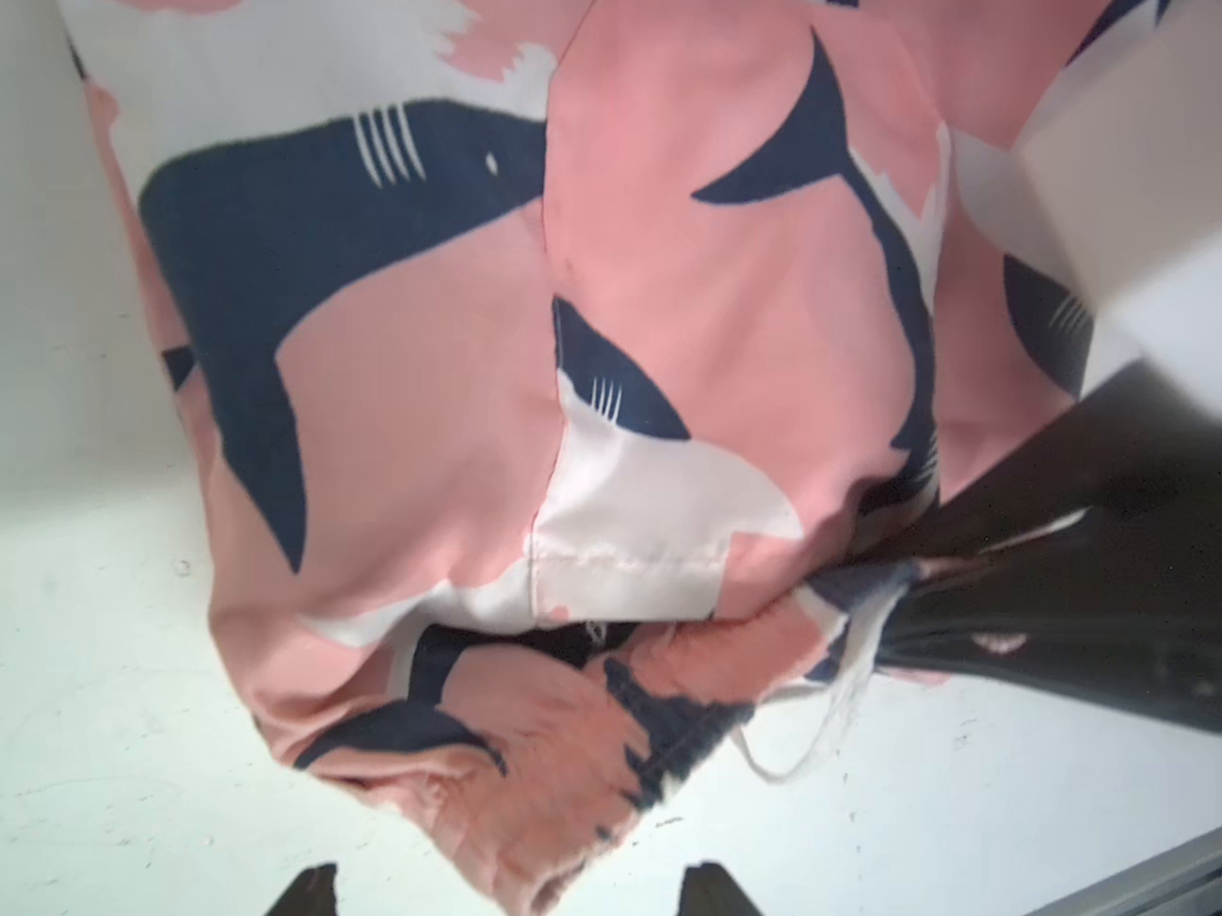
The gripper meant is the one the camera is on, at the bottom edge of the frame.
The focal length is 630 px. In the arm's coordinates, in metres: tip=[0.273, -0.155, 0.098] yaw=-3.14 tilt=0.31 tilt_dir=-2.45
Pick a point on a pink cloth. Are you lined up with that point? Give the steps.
Pink cloth: at (600, 279)
Spot straight below the gripper: (444, 637)
Gap right in the picture ≈ 0.031 m
Gap up in the picture ≈ 0.087 m
Picture right, in the arm's axes = (cos(yaw), sin(yaw)) = (cos(-3.14), sin(-3.14)) = (-1.000, -0.002)
Picture up, in the arm's axes = (-sin(yaw), cos(yaw)) = (0.002, -1.000)
Move = gap right × picture right + gap up × picture up = 0.031 × (-1.000, -0.002) + 0.087 × (0.002, -1.000) = (-0.031, -0.087) m
Target = tip + move = (0.273, -0.155) + (-0.031, -0.087) = (0.242, -0.242) m
Length of the move = √((-0.031)² + (-0.087)²) = 0.092 m
Lined up (within 0.02 m)? 0.092 ≥ 0.02, so no
